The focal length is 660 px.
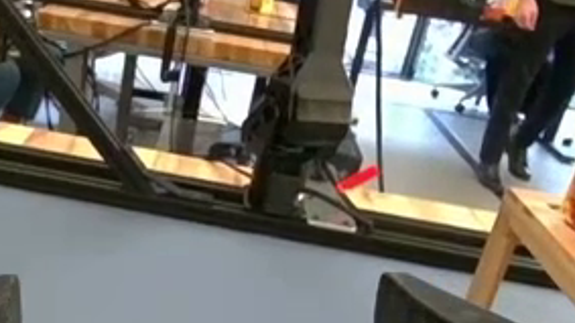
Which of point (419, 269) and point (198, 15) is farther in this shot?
point (198, 15)

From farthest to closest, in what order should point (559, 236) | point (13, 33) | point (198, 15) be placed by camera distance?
1. point (198, 15)
2. point (13, 33)
3. point (559, 236)

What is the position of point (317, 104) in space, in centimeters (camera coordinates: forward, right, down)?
(63.9, 2.5, -5.3)

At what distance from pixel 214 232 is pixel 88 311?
0.658 ft

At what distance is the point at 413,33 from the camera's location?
14.539ft

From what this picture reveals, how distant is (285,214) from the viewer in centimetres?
69.3

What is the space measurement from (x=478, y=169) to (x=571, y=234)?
3.390m

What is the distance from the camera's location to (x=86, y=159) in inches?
27.89

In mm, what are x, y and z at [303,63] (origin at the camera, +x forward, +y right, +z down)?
(628, 12, -90)

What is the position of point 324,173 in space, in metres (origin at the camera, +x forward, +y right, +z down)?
(0.727, 0.036, 0.014)

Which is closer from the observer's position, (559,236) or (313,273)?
(559,236)

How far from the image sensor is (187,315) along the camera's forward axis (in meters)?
0.522

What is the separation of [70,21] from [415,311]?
1.674 metres

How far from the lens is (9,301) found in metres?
0.089

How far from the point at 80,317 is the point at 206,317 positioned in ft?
0.337

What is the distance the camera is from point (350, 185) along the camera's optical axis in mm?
800

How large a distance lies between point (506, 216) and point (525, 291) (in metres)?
0.287

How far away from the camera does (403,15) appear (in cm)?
415.2

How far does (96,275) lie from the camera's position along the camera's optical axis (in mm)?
544

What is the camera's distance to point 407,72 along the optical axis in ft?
14.857

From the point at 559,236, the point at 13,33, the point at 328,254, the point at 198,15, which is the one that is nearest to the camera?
the point at 559,236

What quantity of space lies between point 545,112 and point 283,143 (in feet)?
10.539
